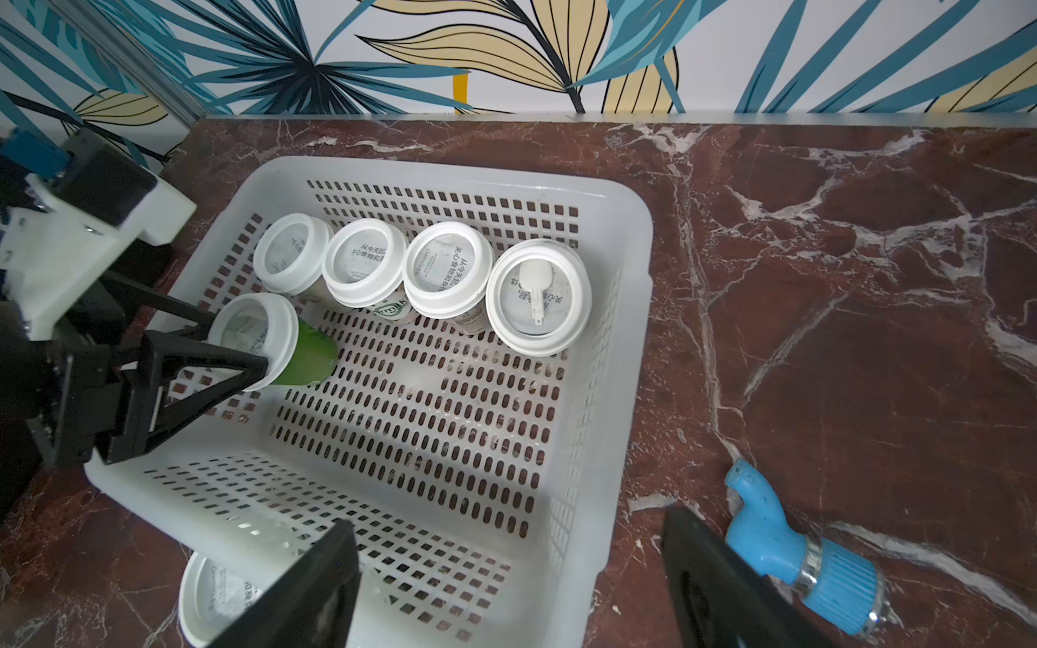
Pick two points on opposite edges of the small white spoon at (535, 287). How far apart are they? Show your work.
Actual size ~ 4.3 cm
Edge pixels: (535, 258), (535, 324)
Size in pixels = 324 - 258 = 66 px
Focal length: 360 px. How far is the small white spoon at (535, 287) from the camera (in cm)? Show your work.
Depth = focal length * actual size / size in pixels = 360 * 4.3 / 66 = 23.5 cm
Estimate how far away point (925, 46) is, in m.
0.305
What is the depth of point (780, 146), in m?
0.341
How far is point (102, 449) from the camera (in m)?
0.196
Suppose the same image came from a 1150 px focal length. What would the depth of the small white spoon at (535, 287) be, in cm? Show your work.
Depth = focal length * actual size / size in pixels = 1150 * 4.3 / 66 = 74.9 cm
